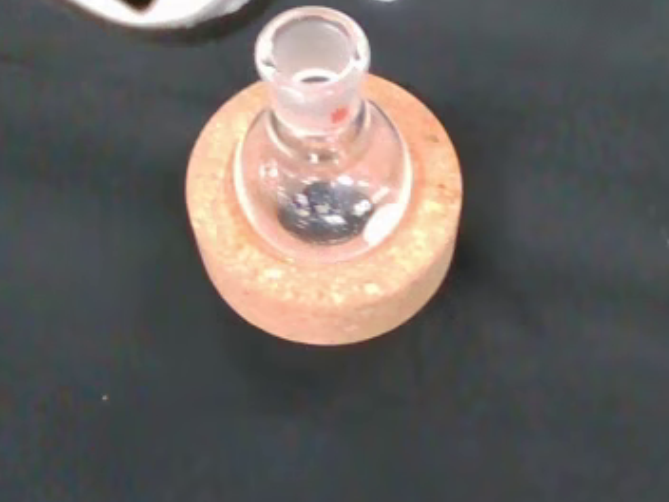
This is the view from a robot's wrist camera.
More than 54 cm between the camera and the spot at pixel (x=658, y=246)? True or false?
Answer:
False
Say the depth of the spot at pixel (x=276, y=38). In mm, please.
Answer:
Roughly 281 mm.
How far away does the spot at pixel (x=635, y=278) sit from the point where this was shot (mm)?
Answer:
Somewhere near 354 mm.
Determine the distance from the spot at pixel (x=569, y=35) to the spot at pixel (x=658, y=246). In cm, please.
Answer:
Around 8.3 cm, point to point.
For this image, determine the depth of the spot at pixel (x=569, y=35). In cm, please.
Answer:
About 39.5 cm.
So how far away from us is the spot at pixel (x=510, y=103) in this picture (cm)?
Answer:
Its depth is about 38.3 cm.
